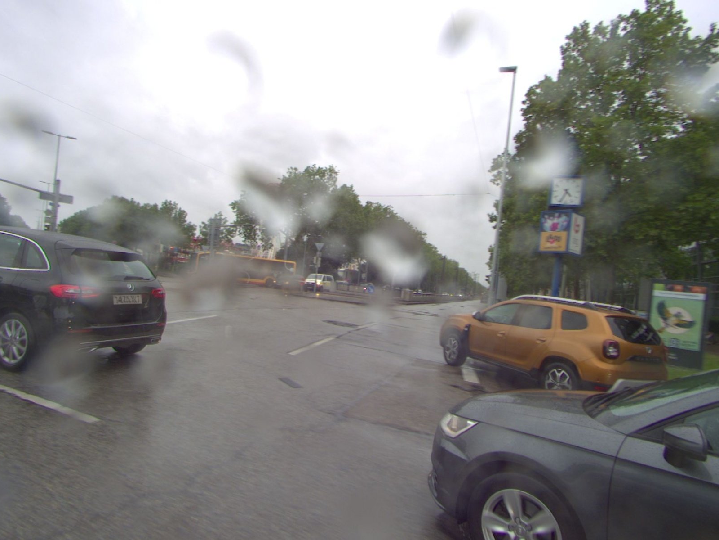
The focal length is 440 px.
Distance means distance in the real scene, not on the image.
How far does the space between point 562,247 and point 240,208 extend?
5026cm

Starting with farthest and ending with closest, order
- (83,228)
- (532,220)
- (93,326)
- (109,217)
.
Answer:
(83,228) → (109,217) → (532,220) → (93,326)

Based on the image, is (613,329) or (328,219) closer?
(613,329)

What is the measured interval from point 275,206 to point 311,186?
10.4 m

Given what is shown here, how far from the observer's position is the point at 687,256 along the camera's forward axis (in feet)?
111

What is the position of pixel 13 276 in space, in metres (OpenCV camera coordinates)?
(-3.81, 0.07, 4.74)

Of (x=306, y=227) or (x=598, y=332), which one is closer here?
(x=598, y=332)

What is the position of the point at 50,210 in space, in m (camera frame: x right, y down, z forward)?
(-22.68, -4.16, 31.77)

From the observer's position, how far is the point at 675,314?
508 inches

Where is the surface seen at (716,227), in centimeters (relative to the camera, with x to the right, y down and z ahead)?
(1625, -186, 2093)

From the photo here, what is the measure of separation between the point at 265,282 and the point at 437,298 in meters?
25.6

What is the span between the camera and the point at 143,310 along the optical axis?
523 cm

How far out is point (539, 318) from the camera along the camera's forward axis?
786 centimetres

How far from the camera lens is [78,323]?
14.6 ft

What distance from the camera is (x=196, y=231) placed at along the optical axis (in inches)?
2560

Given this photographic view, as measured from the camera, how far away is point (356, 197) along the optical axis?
6330cm

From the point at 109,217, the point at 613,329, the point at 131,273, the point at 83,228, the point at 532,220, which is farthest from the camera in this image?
the point at 83,228

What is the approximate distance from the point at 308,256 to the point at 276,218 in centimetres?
887

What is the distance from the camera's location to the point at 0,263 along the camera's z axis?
5.30 meters

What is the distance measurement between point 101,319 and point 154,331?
0.71 metres

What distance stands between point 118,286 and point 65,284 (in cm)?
51

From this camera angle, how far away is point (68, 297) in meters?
4.54

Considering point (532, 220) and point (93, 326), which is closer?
point (93, 326)
